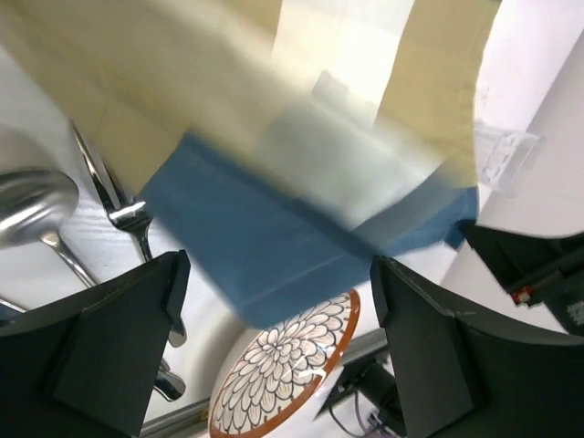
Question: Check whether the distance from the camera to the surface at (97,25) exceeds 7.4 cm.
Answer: Yes

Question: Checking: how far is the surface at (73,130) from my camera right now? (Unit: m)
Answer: Approximately 0.165 m.

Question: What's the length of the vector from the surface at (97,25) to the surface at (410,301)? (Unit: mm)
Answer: I'd say 166 mm.

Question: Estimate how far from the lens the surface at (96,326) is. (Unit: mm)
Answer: About 87 mm from the camera.

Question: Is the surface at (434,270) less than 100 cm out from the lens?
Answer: Yes

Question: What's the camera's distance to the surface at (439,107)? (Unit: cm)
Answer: 37.1 cm.

